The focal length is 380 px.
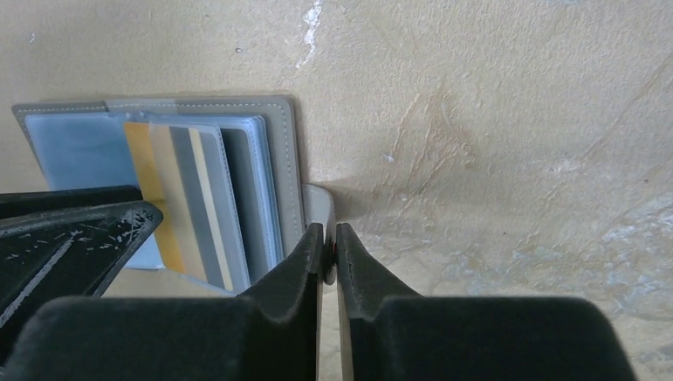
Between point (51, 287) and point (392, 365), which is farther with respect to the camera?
point (51, 287)

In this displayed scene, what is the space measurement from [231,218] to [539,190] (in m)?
0.131

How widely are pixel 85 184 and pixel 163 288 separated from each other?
0.081 meters

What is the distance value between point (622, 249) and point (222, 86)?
0.183m

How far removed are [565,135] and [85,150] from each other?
8.75 inches

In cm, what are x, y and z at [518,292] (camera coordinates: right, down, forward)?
(8.3, 4.7, 17.3)

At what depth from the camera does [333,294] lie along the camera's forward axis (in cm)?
20.5

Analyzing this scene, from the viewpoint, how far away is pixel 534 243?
6.35 inches

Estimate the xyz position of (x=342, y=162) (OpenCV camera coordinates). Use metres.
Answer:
(0.003, -0.013, 0.170)

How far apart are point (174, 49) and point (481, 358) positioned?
0.181 meters

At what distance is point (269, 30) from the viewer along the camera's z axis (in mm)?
155

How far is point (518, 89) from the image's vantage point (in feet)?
0.456

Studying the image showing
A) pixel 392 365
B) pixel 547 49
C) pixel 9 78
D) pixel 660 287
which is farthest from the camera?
pixel 9 78

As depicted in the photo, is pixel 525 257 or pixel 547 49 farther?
pixel 525 257

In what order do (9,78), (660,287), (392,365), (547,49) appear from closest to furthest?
(392,365)
(547,49)
(660,287)
(9,78)

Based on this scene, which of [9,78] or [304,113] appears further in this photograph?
[9,78]

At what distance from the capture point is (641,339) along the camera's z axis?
166 mm

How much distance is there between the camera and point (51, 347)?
0.102 ft

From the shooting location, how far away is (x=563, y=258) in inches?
6.31

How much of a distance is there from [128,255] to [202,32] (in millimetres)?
105

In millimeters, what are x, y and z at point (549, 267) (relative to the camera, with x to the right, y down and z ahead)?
(92, 34, 164)

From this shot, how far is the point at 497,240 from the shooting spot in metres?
0.165

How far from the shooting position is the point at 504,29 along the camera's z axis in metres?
0.132
